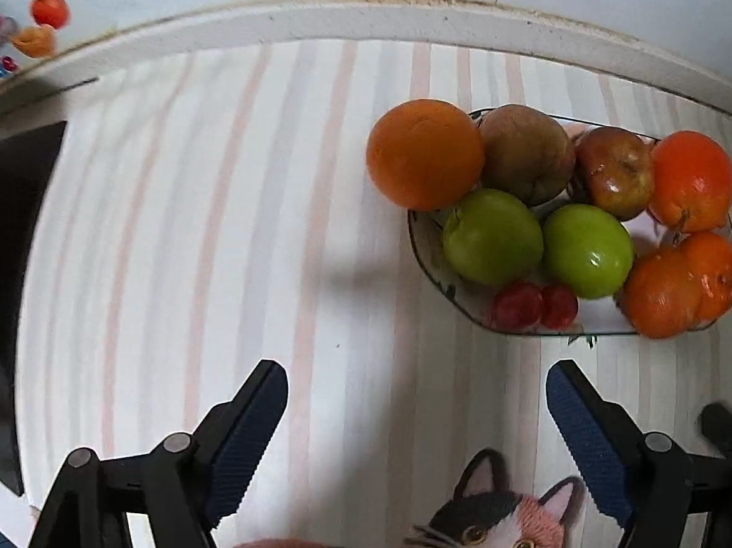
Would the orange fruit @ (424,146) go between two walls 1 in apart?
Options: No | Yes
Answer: No
